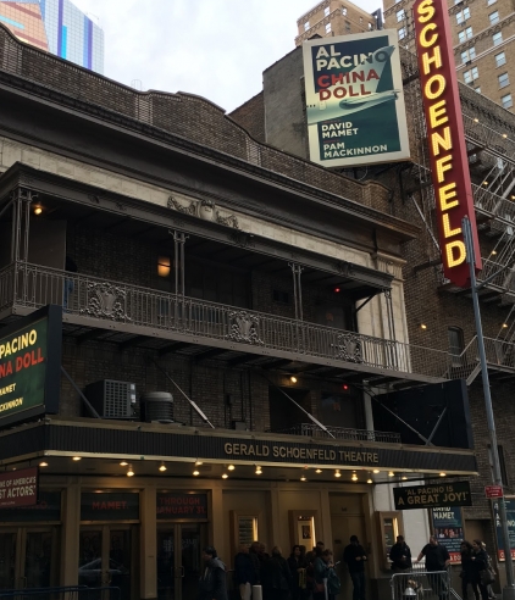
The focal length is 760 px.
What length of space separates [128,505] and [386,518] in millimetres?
8253

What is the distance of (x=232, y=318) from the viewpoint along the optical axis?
19595mm

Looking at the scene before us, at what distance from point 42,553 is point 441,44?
71.4 ft

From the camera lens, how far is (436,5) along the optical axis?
28.2m

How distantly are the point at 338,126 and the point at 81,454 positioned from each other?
19003 millimetres

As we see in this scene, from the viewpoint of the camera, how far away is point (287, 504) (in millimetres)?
20374

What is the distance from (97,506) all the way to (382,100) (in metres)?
19.0

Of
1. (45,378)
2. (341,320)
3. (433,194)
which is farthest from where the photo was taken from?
(433,194)

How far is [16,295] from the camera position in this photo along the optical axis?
1498cm

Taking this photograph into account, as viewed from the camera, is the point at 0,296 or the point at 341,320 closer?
the point at 0,296

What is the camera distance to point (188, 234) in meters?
18.6

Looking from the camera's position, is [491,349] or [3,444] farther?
[491,349]

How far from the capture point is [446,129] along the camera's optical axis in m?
26.6

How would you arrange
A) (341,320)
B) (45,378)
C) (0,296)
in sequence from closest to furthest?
(45,378), (0,296), (341,320)

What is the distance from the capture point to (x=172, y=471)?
17274mm

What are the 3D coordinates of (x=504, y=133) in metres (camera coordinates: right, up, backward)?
(11.50, 7.75, -35.76)

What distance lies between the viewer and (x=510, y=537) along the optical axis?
25.1 meters

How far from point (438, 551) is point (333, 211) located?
10.7 metres

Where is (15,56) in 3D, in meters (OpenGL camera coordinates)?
(-5.67, 5.70, -17.76)

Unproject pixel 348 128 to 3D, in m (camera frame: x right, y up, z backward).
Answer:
(3.36, 6.35, -28.32)

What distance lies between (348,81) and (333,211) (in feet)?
24.5

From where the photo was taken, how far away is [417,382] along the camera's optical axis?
23.5 metres

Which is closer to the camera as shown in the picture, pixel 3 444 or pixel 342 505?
pixel 3 444
